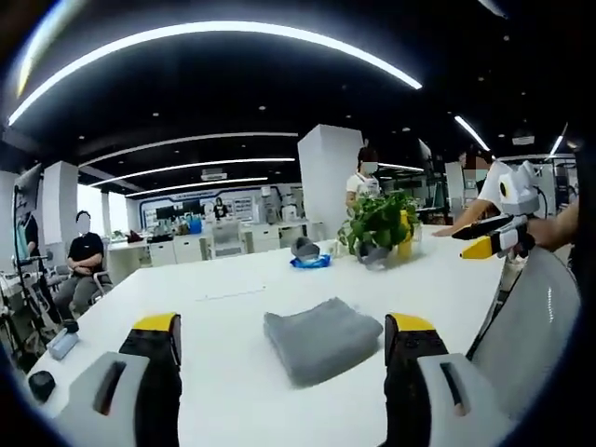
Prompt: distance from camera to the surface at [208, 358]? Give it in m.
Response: ~0.28 metres

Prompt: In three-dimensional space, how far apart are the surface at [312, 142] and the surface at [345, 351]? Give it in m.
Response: ~4.13 metres

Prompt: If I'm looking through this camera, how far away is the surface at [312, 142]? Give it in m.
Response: ~3.87 metres

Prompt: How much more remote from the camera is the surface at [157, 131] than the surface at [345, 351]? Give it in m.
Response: ~2.65 metres

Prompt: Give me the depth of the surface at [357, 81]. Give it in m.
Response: ~2.38 metres

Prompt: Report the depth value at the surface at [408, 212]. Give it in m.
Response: ~0.74 metres

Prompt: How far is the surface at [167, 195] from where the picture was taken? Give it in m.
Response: ~5.15 metres

